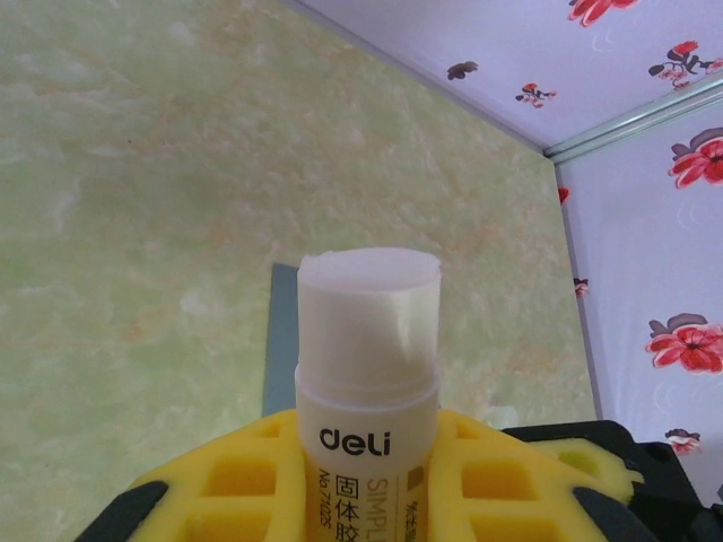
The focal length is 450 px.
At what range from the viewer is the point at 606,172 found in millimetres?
762

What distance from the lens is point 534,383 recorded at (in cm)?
58.6

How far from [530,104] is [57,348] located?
2.242 ft

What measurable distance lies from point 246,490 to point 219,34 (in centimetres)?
40.7

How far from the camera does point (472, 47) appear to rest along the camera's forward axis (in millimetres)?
561

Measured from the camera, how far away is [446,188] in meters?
0.552

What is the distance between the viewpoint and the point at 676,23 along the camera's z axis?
1.780ft

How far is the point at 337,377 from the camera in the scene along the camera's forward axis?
2.56 inches

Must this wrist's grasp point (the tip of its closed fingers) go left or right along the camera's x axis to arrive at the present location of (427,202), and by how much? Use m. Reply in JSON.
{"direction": "right", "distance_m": 0.076}

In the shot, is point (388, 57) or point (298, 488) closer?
point (298, 488)

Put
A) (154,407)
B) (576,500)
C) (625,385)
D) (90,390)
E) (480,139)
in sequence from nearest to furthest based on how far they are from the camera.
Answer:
(576,500)
(90,390)
(154,407)
(480,139)
(625,385)

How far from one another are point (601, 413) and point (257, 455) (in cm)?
78.9

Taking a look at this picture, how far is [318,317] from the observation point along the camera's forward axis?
65 mm

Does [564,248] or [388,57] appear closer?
[388,57]

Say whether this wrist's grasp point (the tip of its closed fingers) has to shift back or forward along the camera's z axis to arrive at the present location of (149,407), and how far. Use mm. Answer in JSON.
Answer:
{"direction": "forward", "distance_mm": 185}

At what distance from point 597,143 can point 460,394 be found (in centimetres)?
54.5

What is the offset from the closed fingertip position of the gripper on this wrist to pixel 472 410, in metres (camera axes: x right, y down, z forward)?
(0.122, 0.125, 0.394)

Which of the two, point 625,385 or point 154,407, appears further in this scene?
point 625,385

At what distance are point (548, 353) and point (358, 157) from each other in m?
0.395

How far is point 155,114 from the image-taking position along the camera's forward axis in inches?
12.83

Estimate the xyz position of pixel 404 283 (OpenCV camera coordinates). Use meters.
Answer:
(0.006, 0.002, 0.064)

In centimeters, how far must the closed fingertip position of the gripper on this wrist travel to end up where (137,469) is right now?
24.0

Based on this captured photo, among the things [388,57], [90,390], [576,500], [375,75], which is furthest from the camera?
[388,57]

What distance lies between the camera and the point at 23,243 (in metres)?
0.256

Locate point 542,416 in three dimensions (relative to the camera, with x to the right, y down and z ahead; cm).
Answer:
(23.8, 19.1, 58.1)

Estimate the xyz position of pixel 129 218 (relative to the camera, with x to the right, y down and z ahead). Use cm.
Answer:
(-15.7, -3.5, 29.8)

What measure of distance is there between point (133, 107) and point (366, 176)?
0.731 ft
